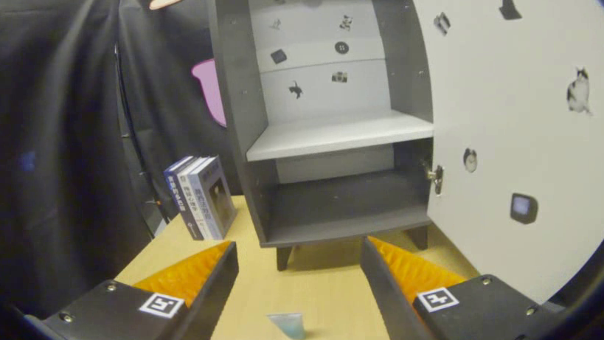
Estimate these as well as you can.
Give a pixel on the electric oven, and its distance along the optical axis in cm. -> No electric oven in view
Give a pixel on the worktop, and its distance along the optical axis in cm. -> (331, 311), 39.8 centimetres
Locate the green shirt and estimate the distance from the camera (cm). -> Green shirt not found
